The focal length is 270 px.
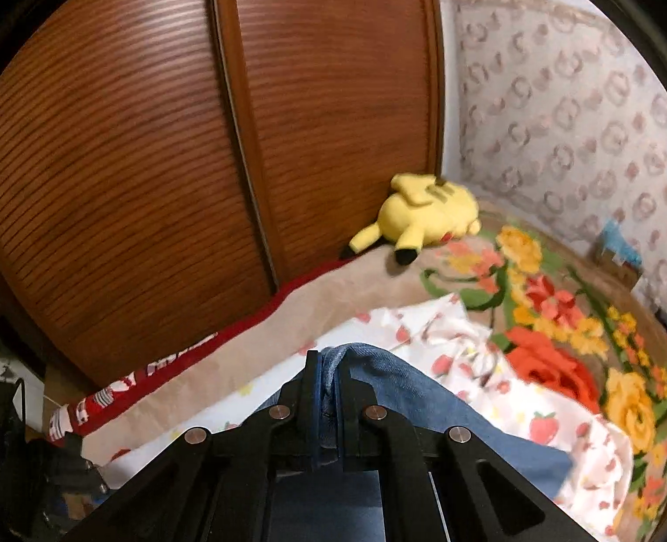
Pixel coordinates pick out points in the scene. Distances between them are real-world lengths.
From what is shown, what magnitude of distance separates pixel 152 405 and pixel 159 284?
27.6 cm

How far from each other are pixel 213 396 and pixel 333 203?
50.5cm

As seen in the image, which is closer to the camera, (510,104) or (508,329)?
(508,329)

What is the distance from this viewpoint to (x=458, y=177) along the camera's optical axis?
62.64 inches

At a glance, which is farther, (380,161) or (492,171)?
(492,171)

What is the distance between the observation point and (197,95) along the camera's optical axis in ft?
1.13

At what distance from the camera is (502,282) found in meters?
0.68

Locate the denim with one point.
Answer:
[416,394]

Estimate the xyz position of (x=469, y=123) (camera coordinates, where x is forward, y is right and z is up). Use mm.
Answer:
(1307, 817, 901)

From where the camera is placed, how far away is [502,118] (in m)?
1.11

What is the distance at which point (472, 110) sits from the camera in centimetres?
123.8

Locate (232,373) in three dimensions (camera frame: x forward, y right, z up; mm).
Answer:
(504, -209, -211)

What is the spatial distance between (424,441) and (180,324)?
62.4 cm

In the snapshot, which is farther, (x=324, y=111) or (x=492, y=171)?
(x=492, y=171)

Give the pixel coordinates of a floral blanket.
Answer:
(569, 324)

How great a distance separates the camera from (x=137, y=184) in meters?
0.36

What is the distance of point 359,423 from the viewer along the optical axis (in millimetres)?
75

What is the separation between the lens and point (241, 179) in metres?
0.47

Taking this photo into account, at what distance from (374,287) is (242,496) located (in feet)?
2.13

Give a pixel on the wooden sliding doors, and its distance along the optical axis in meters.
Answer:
[151,165], 0.360 meters
